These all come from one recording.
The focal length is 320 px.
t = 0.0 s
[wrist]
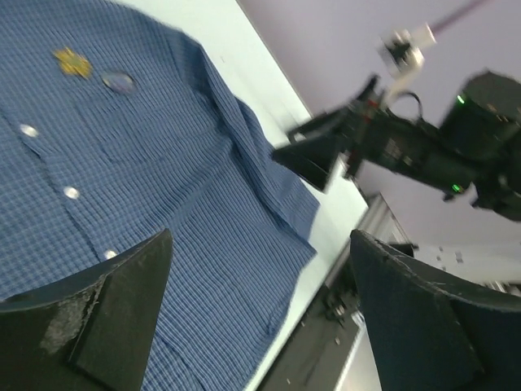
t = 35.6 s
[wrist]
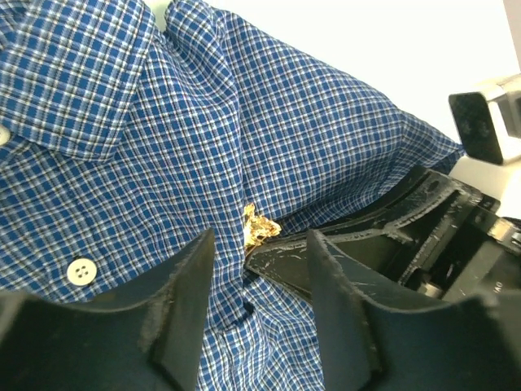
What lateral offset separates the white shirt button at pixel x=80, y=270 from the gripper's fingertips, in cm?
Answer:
8.7 to the left
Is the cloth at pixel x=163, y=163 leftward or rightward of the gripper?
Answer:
left
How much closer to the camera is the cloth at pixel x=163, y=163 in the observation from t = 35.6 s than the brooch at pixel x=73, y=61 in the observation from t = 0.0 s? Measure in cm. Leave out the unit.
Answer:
25.7
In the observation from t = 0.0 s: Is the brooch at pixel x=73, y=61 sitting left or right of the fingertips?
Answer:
left
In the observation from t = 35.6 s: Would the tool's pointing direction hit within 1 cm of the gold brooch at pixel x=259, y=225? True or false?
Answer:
false
